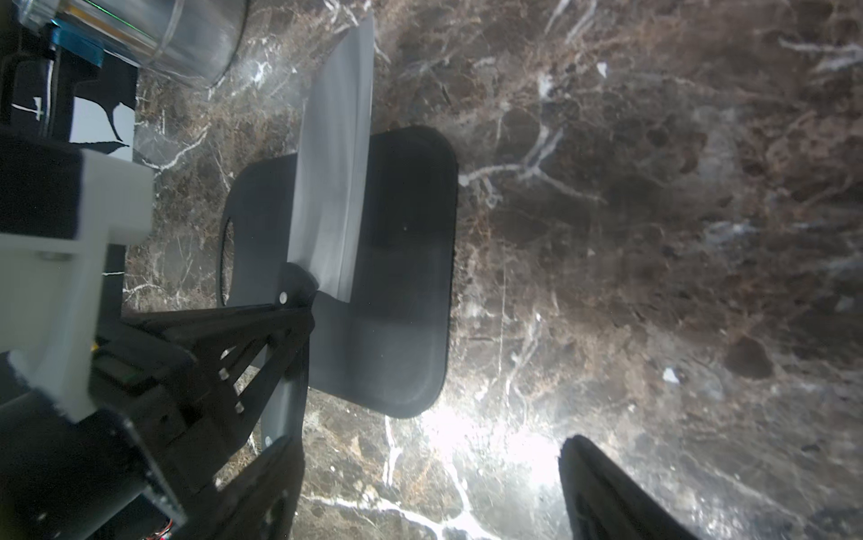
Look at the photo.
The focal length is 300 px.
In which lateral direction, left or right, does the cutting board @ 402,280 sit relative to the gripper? Left.
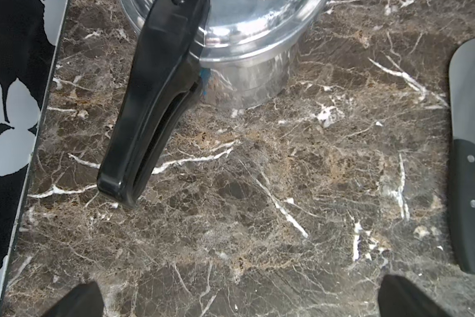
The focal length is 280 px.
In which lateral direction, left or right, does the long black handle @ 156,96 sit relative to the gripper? Left.
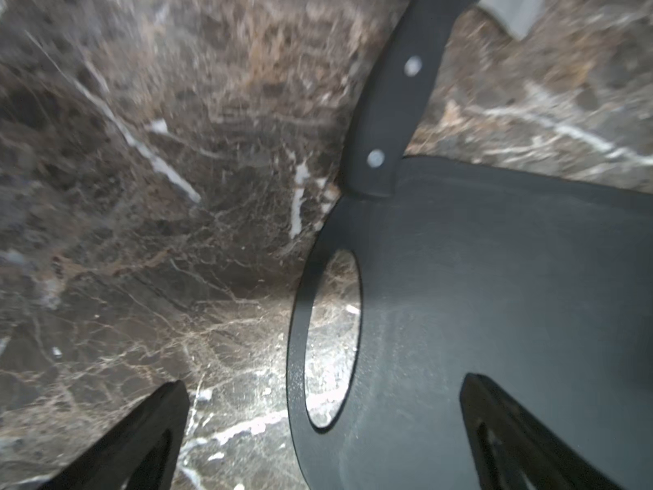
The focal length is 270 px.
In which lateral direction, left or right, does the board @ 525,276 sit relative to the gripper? Right.
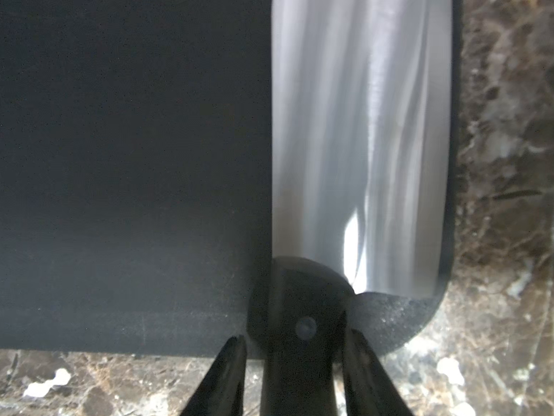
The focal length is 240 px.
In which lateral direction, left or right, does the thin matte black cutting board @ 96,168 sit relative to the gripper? Left.
